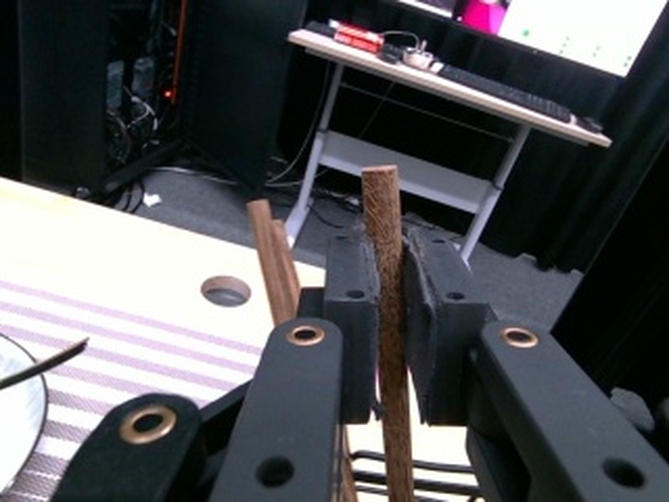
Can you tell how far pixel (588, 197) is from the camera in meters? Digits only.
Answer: 1.96
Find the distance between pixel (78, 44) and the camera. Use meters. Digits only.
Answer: 1.34
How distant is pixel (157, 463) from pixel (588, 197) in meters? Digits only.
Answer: 2.24
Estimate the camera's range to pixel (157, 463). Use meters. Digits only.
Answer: 0.05
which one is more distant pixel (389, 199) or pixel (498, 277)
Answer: pixel (498, 277)
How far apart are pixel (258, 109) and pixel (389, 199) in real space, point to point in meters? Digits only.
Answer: 1.66
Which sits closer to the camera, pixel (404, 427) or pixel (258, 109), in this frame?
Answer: pixel (404, 427)
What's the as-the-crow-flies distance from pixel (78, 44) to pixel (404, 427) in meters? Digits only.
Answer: 1.58
